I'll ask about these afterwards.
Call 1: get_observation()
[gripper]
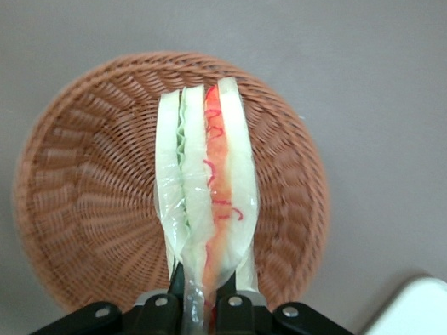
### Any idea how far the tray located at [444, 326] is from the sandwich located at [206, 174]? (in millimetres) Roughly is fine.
389

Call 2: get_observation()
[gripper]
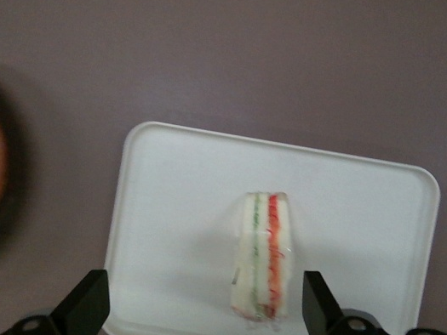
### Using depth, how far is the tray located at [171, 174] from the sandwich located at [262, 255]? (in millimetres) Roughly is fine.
148

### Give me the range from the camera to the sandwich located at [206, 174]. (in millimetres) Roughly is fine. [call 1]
146

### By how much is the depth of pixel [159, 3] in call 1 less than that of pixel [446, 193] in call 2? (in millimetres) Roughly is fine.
60

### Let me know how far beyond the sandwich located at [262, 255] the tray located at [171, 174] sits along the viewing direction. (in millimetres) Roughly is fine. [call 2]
72

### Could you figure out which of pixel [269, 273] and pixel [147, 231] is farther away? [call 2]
pixel [147, 231]

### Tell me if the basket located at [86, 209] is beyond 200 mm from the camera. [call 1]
yep

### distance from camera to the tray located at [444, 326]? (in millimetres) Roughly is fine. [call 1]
370

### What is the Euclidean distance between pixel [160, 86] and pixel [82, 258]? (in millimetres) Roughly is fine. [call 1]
198

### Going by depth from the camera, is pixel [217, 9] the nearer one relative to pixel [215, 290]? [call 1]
nope

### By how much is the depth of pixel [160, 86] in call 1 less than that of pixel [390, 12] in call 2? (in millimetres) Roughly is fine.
87

